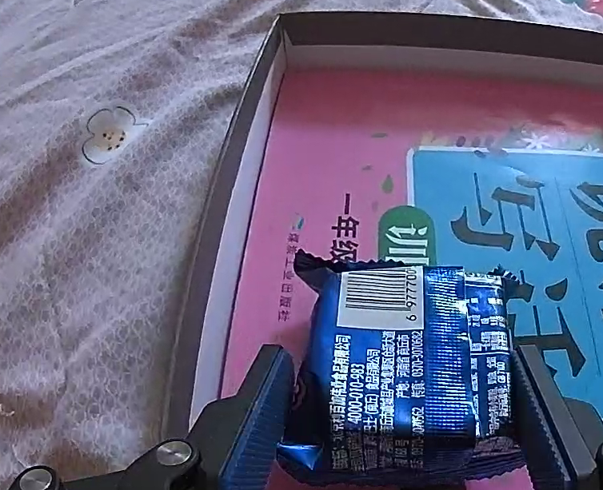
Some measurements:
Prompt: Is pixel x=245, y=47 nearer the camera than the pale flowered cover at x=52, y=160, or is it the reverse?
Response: the pale flowered cover at x=52, y=160

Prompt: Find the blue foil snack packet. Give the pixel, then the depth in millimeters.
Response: x=412, y=361, 111 mm

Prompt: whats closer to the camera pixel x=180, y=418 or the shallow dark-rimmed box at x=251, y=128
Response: pixel x=180, y=418

